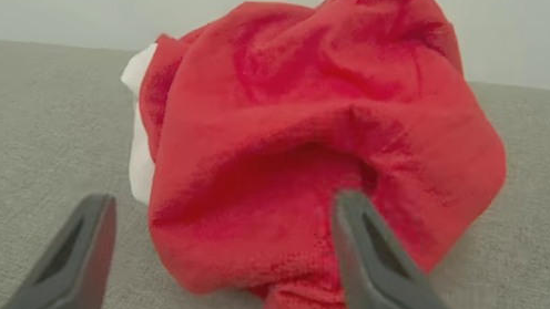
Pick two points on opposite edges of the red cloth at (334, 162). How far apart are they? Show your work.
Real size: about 12.6 cm
Endpoints: (152, 235), (478, 106)
Size in pixels = sqrt((478 - 152)^2 + (235 - 106)^2) = 351 px
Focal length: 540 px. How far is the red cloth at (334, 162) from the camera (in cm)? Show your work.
Distance from the camera = focal length * real size / size in pixels = 540 * 12.6 / 351 = 19.4 cm
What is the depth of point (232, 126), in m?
0.189
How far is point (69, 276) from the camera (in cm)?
9.1
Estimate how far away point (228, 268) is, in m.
0.195
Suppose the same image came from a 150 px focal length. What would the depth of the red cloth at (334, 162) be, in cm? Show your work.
Distance from the camera = focal length * real size / size in pixels = 150 * 12.6 / 351 = 5.4 cm
